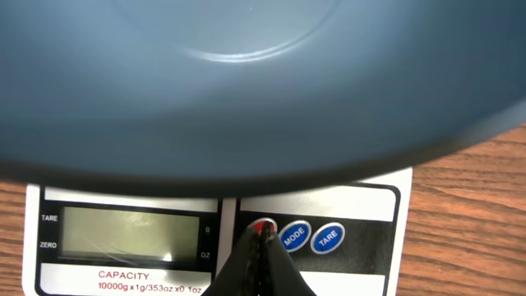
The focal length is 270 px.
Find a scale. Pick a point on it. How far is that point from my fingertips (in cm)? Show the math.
Where the fingertips would meet: pixel (261, 243), depth ≈ 9.5 cm
Scale: pixel (113, 245), depth ≈ 10.4 cm
Forward = object depth − fingertip depth = 10.4 − 9.5 = 0.9 cm
Right of the fingertips ≈ -5.8 cm
Down from the fingertips ≈ 0.4 cm
Distance = √(forward² + right² + down²) = √(0.9² + (-5.8)² + 0.4²) = 5.9 cm
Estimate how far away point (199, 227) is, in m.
0.106
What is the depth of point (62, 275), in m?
0.102
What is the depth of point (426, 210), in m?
0.136
